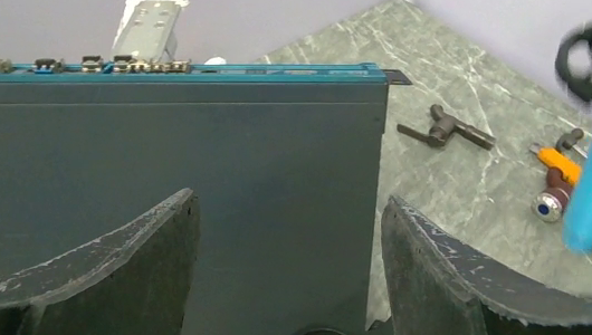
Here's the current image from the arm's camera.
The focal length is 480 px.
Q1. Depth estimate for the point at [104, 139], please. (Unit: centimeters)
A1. about 36.5 centimeters

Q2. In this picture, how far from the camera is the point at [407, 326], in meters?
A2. about 0.111 meters

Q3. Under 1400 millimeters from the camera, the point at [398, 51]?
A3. yes

